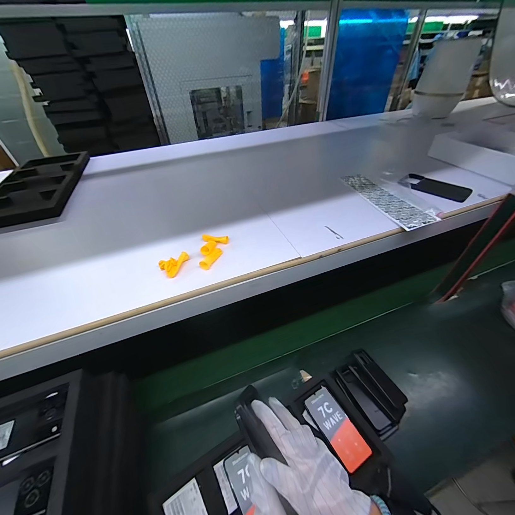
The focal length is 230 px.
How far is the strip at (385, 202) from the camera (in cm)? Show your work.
Opposite edges: (345, 176), (426, 225)
Physical size across the view ≈ 25.3 cm
Size in the image = √((426 - 345)² + (225 - 176)²) = 95 px
Depth = focal length · physical size / size in the image = 230 · 25.3 / 95 = 61.3 cm
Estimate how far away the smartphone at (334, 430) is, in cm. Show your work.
Opposite edges: (311, 395), (363, 464)
Physical size across the view ≈ 20.5 cm
Size in the image = √((363 - 311)² + (464 - 395)²) = 86 px
Depth = focal length · physical size / size in the image = 230 · 20.5 / 86 = 54.8 cm
